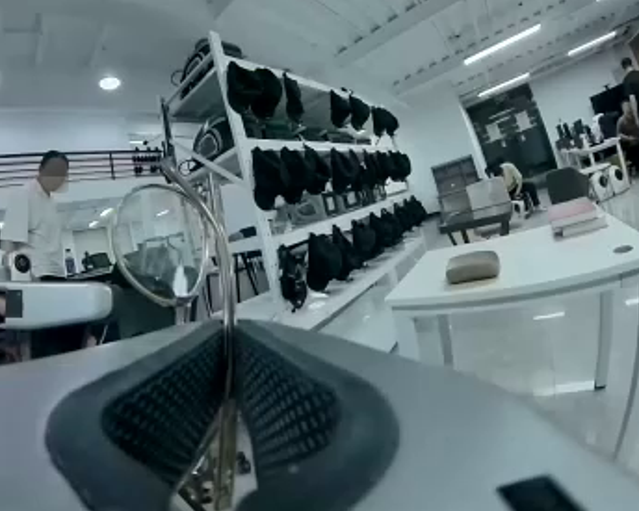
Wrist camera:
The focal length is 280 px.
The distance between the lens and the point at 221,119 is 4 ft.
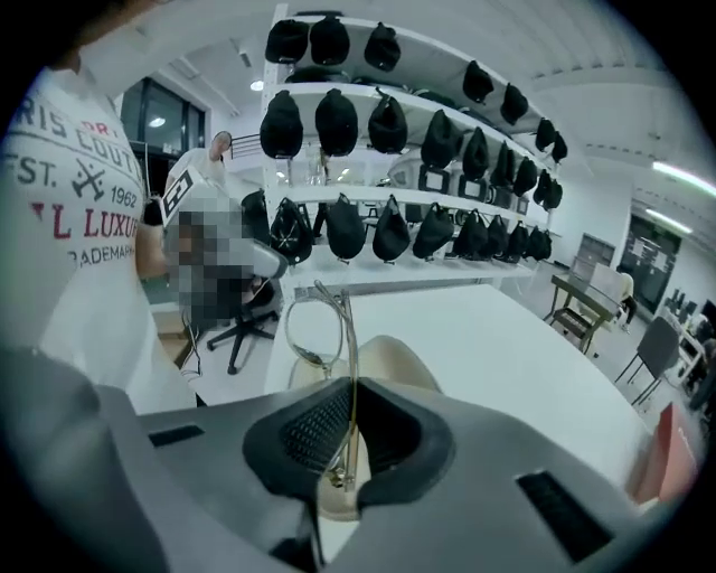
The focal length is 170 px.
The distance between the lens and the point at 248,198 is 3 ft.
